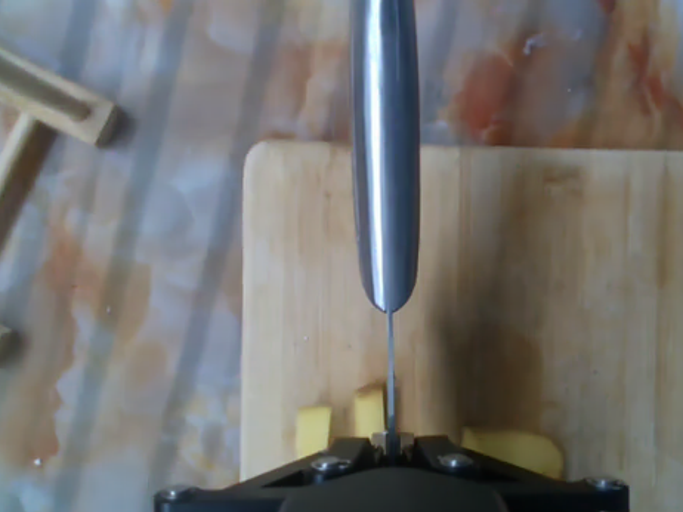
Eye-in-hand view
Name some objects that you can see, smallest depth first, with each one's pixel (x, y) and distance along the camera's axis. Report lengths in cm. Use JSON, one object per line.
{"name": "yellow potato piece", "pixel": [312, 423], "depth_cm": 29.9}
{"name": "yellow potato piece", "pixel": [368, 403], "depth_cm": 30.3}
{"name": "yellow potato piece", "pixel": [531, 452], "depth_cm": 30.5}

